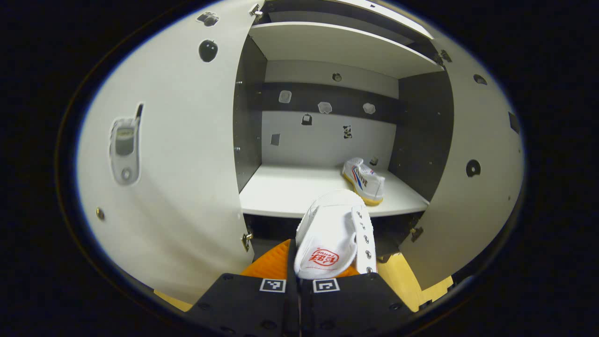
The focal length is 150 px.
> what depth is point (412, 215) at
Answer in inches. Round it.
13 inches
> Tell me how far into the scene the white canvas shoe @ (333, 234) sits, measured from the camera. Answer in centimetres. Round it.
11 centimetres
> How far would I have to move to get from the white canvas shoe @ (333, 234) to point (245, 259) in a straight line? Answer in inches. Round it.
11 inches
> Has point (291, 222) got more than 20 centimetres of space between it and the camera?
Yep
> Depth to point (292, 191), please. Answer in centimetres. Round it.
35 centimetres
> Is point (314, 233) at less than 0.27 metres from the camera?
Yep
